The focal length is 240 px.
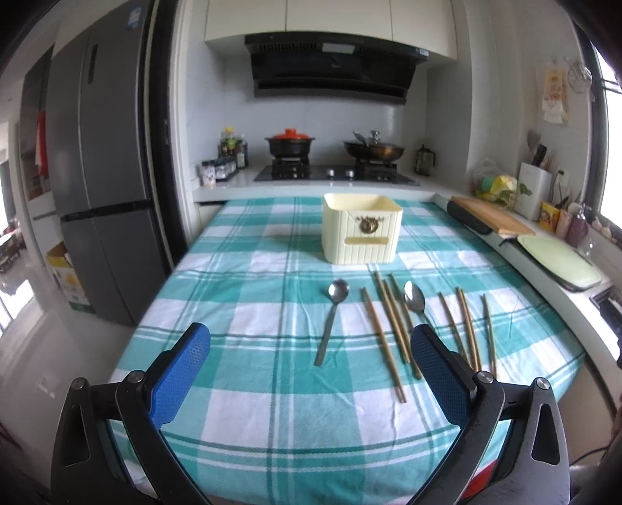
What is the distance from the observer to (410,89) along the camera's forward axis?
116.1cm

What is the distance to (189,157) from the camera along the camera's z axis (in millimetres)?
834

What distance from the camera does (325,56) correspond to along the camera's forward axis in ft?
3.014

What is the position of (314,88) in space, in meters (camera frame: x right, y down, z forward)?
(0.033, -0.953, 1.113)

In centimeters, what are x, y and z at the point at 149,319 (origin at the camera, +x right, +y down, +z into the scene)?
(-28.4, 11.2, 35.0)

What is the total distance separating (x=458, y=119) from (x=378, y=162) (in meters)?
0.528

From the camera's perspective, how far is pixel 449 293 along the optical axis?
1.412ft

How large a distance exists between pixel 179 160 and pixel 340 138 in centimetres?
96.4

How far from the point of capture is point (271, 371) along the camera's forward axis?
0.289 meters

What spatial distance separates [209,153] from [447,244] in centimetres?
112.3

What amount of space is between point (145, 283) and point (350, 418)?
1.201m

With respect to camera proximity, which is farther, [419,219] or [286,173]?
[286,173]

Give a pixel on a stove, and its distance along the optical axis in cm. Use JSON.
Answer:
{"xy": [334, 173], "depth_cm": 110.2}

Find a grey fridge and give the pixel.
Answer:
(101,175)

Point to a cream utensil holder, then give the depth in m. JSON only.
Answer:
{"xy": [362, 228], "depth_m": 0.478}

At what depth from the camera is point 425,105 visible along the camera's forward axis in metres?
1.205

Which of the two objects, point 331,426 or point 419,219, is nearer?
point 331,426

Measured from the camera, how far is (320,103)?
122.5 cm

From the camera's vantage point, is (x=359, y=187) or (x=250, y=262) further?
(x=359, y=187)

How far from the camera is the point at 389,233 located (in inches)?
19.30

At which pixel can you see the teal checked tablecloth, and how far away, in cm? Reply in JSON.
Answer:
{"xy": [249, 350], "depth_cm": 31.9}
